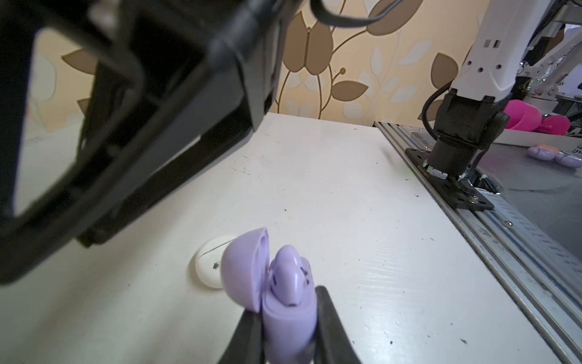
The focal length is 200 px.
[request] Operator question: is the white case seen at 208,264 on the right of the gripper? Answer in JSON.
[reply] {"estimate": false}
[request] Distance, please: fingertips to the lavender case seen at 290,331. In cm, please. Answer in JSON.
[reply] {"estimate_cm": 2.7}
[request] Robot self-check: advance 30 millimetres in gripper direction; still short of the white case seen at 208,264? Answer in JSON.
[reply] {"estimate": true}
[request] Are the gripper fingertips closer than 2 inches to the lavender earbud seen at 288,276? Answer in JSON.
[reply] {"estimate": true}
